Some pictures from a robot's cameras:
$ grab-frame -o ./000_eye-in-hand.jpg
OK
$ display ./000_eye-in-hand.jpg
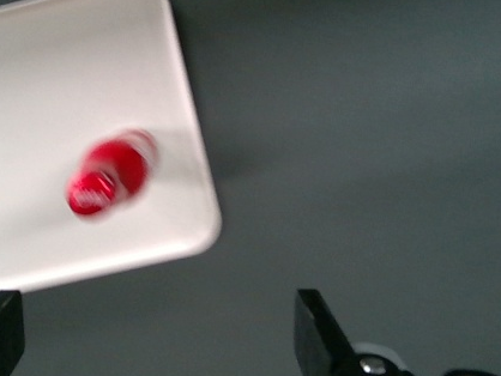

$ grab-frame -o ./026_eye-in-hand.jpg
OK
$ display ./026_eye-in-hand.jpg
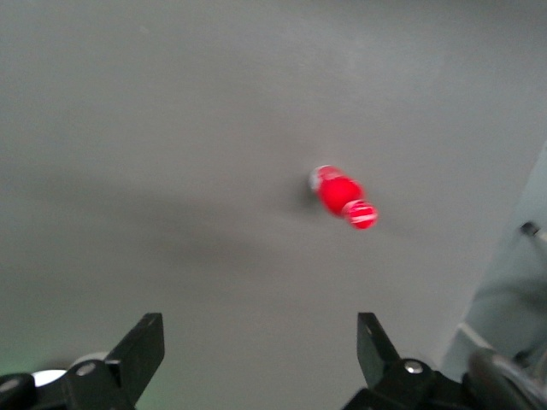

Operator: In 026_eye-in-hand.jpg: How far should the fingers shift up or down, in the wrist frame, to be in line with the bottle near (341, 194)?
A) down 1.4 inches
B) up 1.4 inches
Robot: B
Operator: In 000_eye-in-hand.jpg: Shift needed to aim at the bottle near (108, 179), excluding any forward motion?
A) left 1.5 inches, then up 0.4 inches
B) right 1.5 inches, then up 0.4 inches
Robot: A
